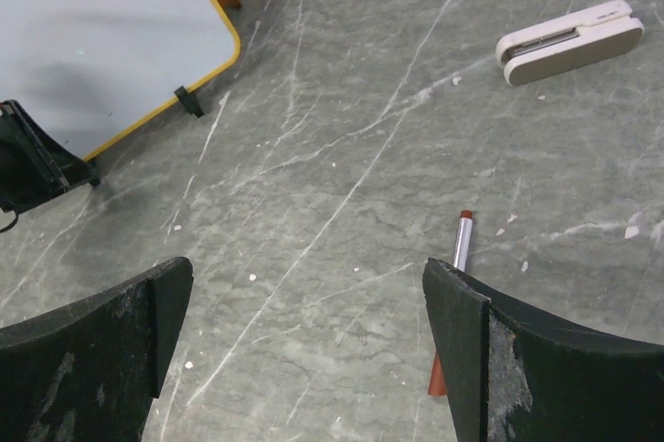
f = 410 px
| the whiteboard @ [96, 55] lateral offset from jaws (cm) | left: 24 |
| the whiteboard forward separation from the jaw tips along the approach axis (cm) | 33 |
